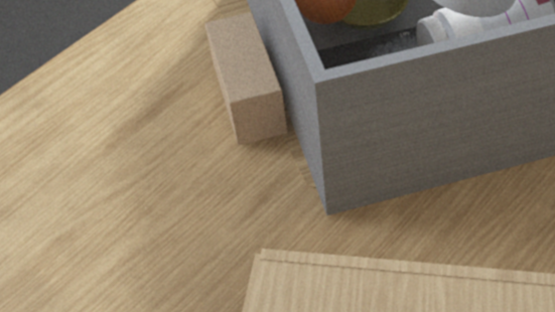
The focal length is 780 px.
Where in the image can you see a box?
(246, 79)

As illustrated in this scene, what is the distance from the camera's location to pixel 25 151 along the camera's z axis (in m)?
0.83

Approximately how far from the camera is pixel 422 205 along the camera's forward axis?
0.73 m

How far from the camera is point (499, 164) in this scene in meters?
0.74

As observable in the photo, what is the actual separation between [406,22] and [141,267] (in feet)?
1.36

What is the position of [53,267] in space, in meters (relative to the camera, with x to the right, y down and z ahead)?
(-0.206, 0.103, 0.725)

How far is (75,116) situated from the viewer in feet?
2.81

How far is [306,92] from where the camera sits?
657mm

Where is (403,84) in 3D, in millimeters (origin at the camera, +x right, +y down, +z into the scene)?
(101, -58, 627)

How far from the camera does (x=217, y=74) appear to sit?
34.19 inches

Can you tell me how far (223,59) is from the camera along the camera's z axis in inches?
31.36

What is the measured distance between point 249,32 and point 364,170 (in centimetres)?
21.8

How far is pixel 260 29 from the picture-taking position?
2.930 ft
